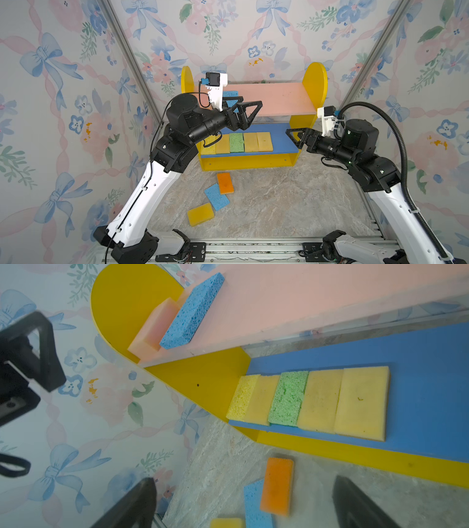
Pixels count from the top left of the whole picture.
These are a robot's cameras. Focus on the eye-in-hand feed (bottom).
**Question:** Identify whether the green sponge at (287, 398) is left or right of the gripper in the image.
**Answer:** Right, as far as I can tell.

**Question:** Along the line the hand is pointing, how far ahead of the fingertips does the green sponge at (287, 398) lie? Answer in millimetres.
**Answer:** Still 306 millimetres.

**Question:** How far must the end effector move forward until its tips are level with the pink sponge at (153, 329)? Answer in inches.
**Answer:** Estimated 11.2 inches.

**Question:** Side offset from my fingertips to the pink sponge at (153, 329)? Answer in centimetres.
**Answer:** 15.1 centimetres to the left, more or less.

